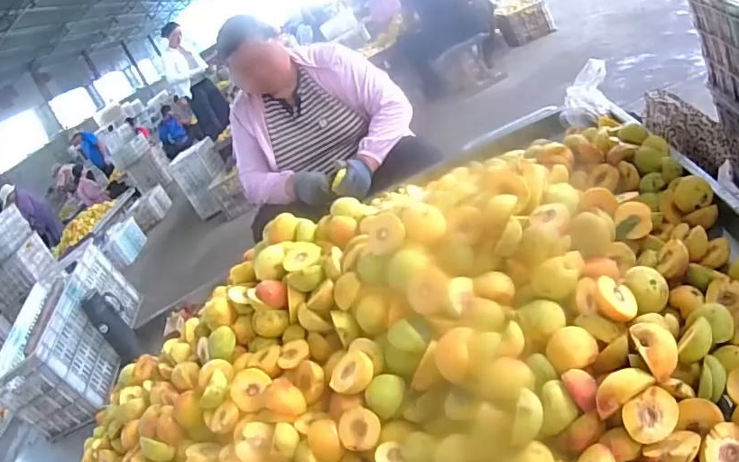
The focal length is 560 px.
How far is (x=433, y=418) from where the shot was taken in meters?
0.69

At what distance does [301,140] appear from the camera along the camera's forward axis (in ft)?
5.35

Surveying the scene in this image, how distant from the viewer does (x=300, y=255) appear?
0.95 m

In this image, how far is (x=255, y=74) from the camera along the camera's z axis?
5.194 feet

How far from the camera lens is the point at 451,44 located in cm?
376.1

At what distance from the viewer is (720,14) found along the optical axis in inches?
35.36

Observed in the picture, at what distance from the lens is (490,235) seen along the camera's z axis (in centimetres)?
77.6

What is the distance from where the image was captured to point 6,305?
360.4 cm
